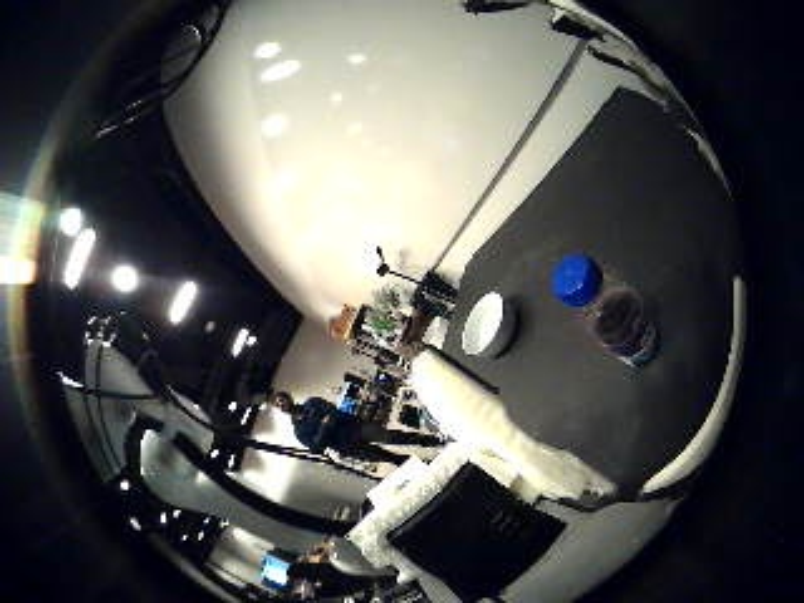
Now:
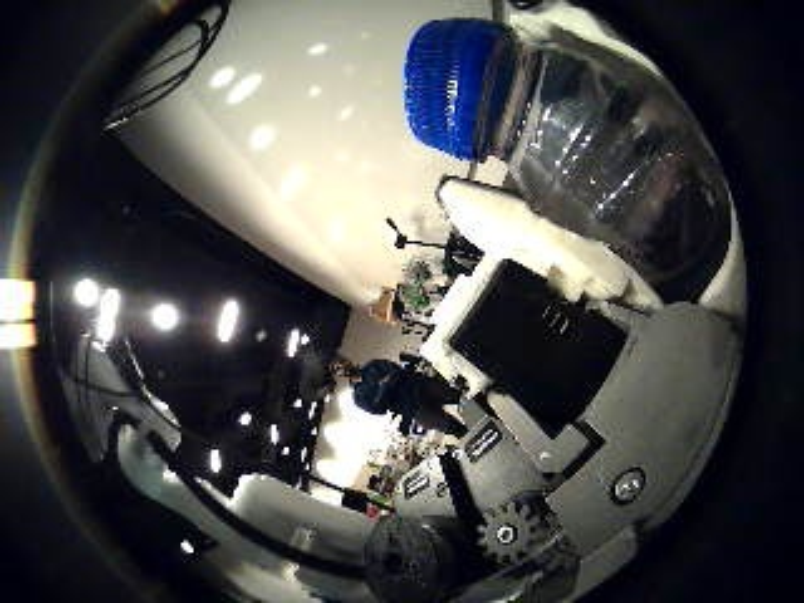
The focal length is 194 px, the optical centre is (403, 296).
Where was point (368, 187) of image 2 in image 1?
[369, 214]
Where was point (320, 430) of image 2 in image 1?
[250, 439]
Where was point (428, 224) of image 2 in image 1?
[409, 260]
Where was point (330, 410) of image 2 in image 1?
[264, 420]
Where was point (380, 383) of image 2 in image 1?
moved
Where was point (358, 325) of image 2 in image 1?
[308, 336]
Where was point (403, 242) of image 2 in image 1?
[384, 271]
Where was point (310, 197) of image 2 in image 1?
[310, 204]
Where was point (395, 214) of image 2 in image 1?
[384, 245]
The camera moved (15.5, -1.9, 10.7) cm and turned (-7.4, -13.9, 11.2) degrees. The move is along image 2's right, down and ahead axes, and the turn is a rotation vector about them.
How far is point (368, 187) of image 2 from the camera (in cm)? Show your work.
Same point in image 1: (369, 214)
Lens distortion: too large to triangulate
Depth by eye ≈ 101.7 cm
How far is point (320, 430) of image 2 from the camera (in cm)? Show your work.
Same point in image 1: (250, 439)
Lens distortion: too large to triangulate
Depth by eye ≈ 531.1 cm
